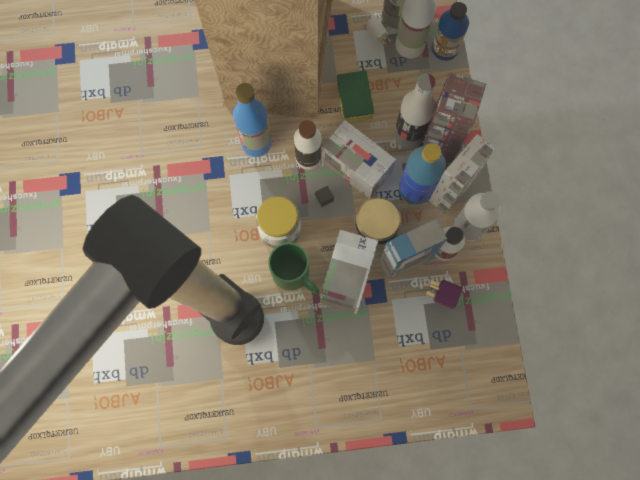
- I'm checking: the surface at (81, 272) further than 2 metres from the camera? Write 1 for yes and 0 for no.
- 0
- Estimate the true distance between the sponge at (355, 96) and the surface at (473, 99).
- Somewhere around 0.27 metres.
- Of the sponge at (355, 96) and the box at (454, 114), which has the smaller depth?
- The box is nearer.
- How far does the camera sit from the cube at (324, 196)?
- 1.34 metres from the camera.
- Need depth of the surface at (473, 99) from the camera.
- It's roughly 1.20 metres from the lens.
